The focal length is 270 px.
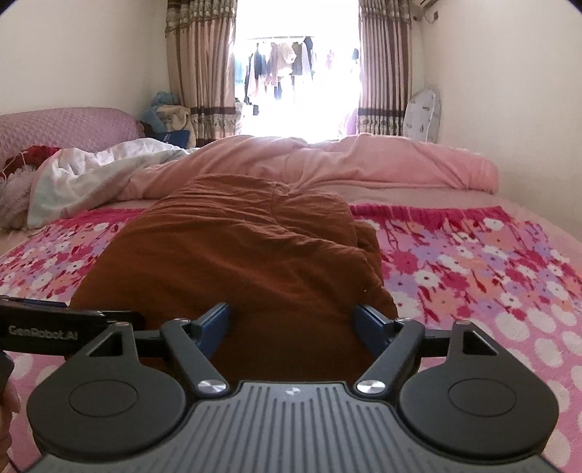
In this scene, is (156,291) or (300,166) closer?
(156,291)

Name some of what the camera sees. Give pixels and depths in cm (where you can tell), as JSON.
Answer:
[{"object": "pink headboard", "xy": [66, 127]}, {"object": "brown garment", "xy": [247, 255]}, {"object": "pink floral blanket", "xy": [473, 262], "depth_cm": 34.0}, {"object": "covered fan", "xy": [422, 113], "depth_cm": 196.1}]

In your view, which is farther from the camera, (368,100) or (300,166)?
(368,100)

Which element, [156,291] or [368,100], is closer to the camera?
[156,291]

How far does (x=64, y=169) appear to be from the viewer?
70.8cm

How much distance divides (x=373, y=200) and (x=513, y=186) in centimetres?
116.5

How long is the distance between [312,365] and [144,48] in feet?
9.583

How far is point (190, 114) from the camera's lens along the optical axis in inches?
83.81

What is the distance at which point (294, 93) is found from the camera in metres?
2.650

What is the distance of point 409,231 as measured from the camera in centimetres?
43.5

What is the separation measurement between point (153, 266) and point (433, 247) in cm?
38.0

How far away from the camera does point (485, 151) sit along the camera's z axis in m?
1.362

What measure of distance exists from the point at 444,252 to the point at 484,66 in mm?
1751

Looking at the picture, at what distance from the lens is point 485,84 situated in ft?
3.928

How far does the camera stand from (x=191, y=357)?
0.225 feet

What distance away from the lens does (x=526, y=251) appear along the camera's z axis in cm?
35.7

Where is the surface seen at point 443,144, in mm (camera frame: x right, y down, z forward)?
(1264, -840, 1909)

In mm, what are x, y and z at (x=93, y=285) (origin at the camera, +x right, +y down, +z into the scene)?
(-155, 32, 169)
